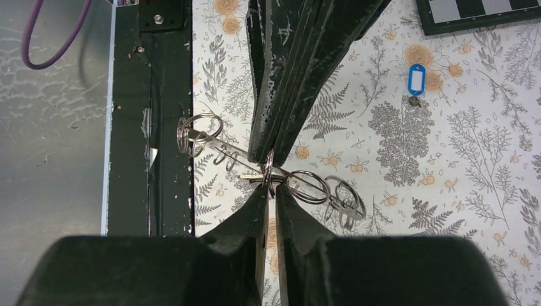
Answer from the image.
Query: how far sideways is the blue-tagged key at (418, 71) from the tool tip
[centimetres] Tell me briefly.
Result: Around 20.9 centimeters to the right.
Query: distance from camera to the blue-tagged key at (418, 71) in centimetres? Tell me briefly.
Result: About 39.4 centimeters.
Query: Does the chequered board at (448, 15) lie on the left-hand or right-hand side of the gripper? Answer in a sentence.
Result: I'm going with right.
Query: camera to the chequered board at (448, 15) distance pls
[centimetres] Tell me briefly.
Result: Roughly 38.7 centimeters from the viewpoint.
